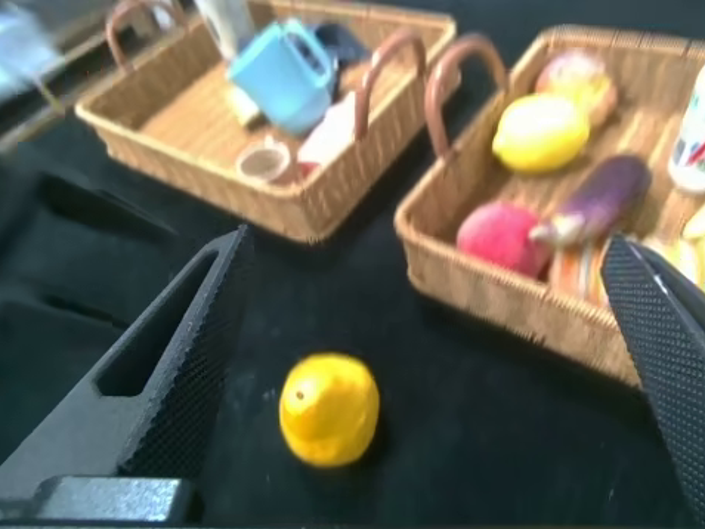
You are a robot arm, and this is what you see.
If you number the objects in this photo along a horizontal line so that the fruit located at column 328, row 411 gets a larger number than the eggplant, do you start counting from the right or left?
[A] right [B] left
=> A
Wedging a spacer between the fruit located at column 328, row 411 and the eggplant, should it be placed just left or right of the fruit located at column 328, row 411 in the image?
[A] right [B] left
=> A
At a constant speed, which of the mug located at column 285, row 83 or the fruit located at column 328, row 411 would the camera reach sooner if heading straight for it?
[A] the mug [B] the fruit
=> B
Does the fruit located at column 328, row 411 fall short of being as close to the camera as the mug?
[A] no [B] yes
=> A
